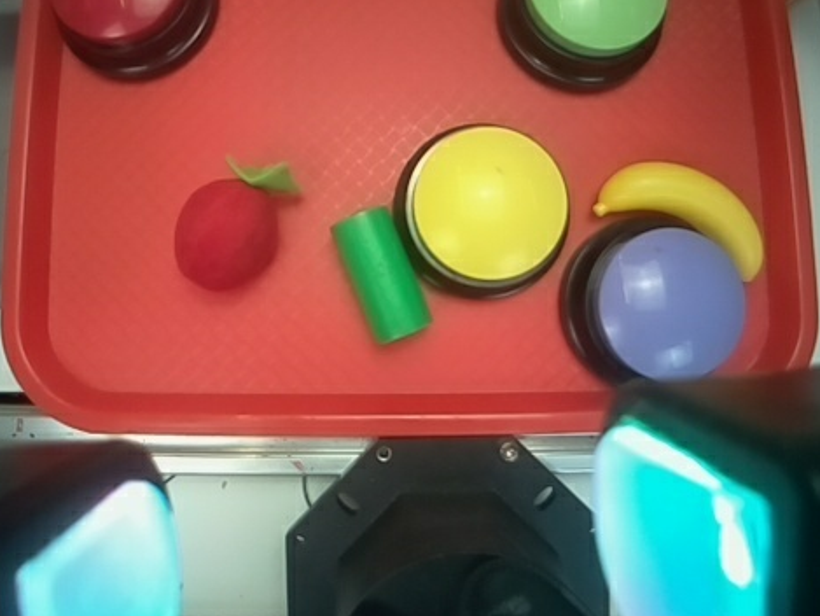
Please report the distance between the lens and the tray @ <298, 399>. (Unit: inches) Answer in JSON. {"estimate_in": 10.9}
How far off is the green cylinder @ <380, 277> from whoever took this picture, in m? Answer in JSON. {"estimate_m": 0.265}
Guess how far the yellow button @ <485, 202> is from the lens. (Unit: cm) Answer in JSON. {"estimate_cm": 25.7}
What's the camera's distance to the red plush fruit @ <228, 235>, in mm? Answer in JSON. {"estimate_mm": 256}
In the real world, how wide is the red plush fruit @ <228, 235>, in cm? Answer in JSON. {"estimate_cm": 4.7}
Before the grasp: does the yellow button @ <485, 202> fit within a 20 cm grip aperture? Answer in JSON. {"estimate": true}
